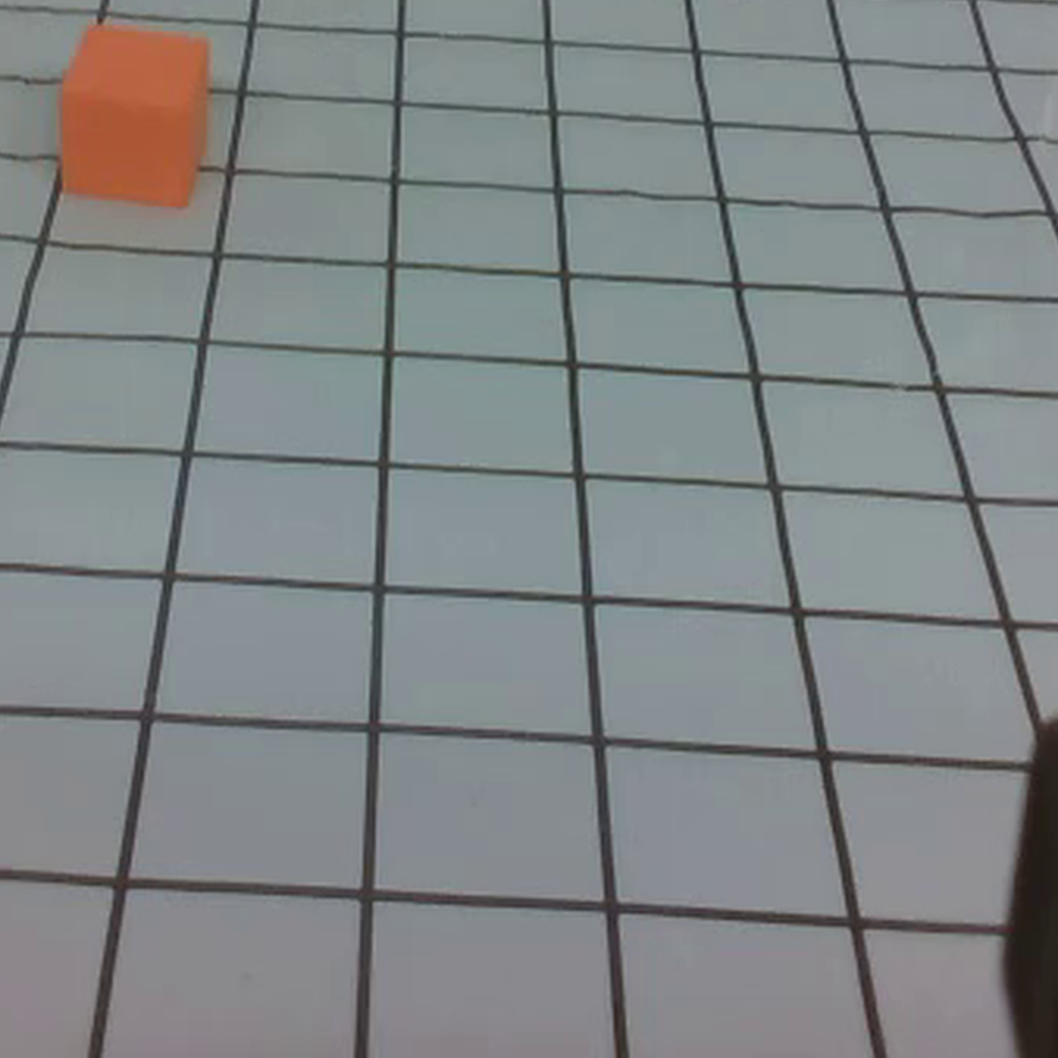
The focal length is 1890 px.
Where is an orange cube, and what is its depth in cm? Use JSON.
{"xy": [139, 86], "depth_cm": 53.4}
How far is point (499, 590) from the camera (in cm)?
44.8
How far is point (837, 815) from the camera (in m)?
0.41
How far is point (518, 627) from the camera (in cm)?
43.9
